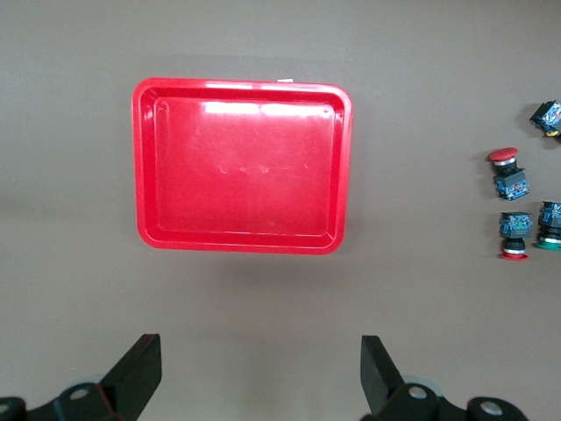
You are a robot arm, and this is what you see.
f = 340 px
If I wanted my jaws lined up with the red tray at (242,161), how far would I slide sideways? 6 cm left
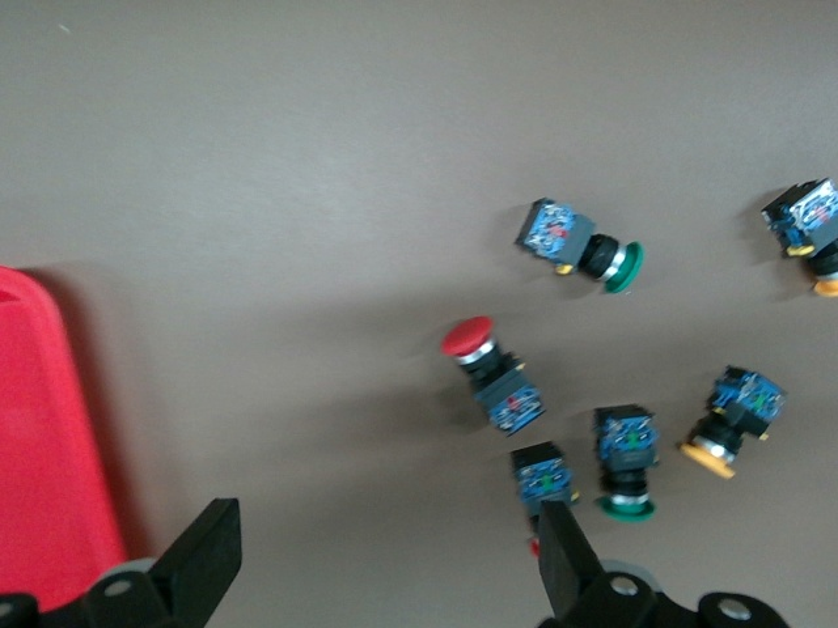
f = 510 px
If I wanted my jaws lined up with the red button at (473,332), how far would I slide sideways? 4 cm right
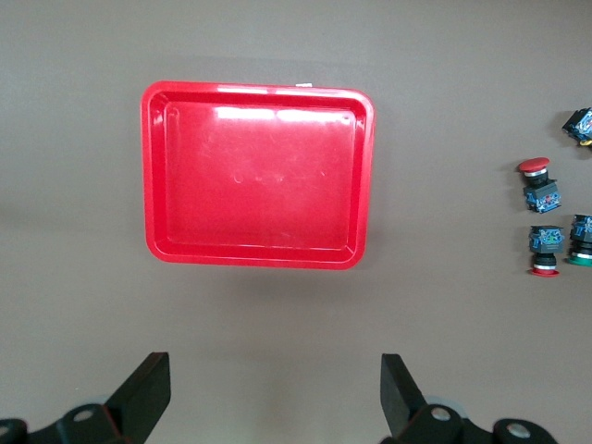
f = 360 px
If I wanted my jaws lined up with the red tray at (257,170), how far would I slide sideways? 5 cm left
